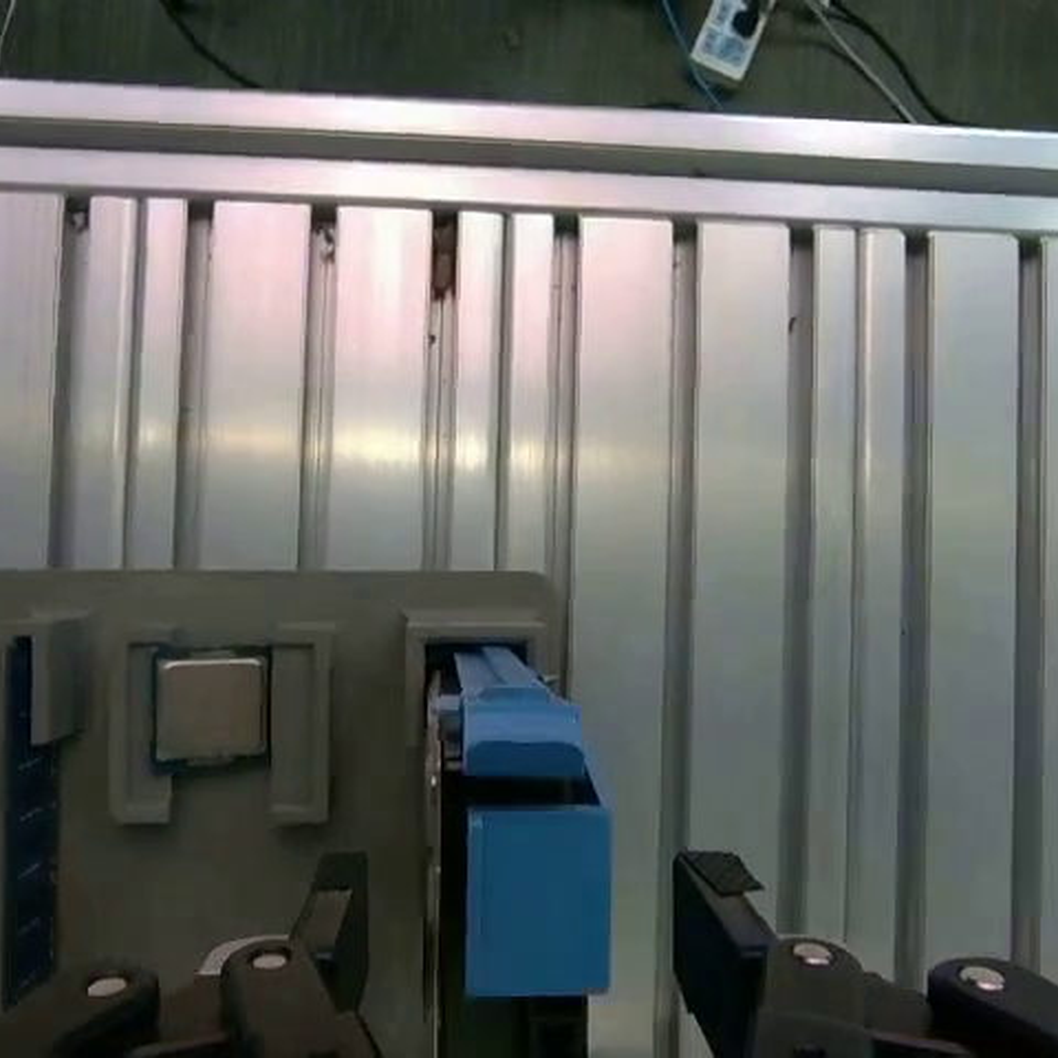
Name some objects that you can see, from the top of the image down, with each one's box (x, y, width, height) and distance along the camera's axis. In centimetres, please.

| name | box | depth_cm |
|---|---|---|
| white power strip | [690, 0, 86, 88] | 115.1 |
| silver metal square chip | [154, 652, 115, 113] | 26.3 |
| blue plastic block | [463, 699, 123, 81] | 12.4 |
| blue plastic block | [465, 805, 146, 193] | 12.5 |

